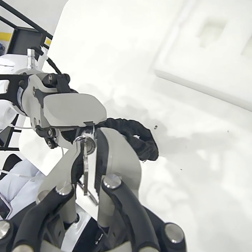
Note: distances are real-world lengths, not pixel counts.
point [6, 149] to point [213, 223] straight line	115 centimeters
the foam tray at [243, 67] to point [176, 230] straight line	36 centimeters
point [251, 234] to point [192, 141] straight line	20 centimeters
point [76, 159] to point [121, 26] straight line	49 centimeters
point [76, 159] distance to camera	10 centimeters
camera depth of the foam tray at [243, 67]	34 centimeters
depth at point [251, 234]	32 centimeters
